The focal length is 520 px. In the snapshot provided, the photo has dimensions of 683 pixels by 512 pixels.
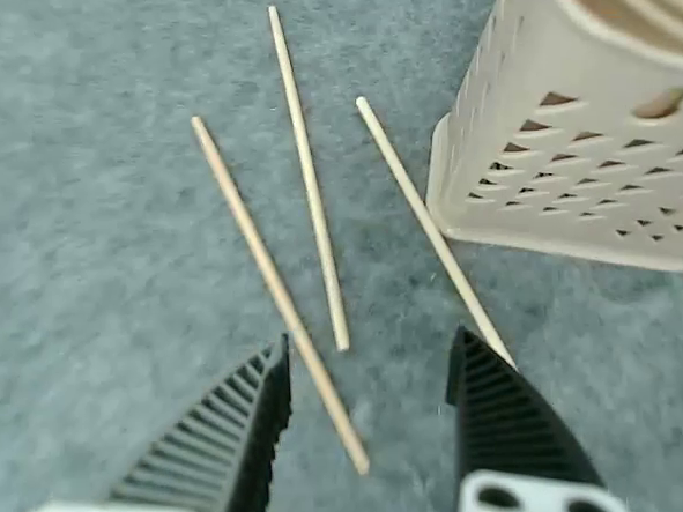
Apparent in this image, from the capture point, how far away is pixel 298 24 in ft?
0.958

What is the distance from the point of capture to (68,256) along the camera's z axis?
253mm

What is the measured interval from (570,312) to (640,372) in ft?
0.138

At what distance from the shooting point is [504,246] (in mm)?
262

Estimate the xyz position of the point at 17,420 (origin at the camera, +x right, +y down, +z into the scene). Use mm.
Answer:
(-143, 72, 232)

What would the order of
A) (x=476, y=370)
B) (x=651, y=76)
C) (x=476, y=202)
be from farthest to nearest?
1. (x=476, y=202)
2. (x=651, y=76)
3. (x=476, y=370)

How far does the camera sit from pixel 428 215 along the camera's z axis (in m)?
0.263

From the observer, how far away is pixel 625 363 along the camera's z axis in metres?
0.249

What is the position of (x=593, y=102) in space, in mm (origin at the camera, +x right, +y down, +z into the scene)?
(70, -43, 146)

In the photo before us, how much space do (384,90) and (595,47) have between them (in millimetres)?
166

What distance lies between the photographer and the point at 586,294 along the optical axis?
257mm

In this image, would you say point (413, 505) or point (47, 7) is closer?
point (413, 505)

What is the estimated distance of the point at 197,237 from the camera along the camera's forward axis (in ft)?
0.845

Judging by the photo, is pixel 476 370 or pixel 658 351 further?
pixel 658 351

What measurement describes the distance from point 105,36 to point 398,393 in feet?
0.797

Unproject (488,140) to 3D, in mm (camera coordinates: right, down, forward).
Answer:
(51, -40, 181)

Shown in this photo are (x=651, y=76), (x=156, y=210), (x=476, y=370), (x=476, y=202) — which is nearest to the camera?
(x=476, y=370)

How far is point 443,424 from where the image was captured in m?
0.238

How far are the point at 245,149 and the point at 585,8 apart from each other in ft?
0.605

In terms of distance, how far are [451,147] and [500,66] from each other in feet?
0.260

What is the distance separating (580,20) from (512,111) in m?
0.041

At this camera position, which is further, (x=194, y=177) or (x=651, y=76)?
(x=194, y=177)

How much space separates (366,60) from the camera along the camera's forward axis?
28.8 centimetres
